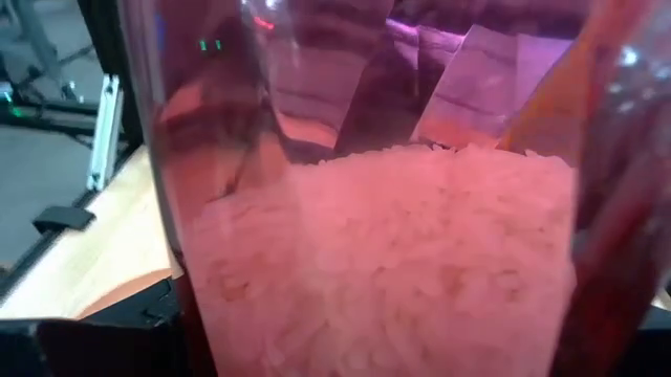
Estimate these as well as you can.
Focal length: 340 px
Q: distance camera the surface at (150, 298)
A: About 65 mm
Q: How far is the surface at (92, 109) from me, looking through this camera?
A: About 553 mm
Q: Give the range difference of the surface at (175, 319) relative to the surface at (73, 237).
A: About -327 mm
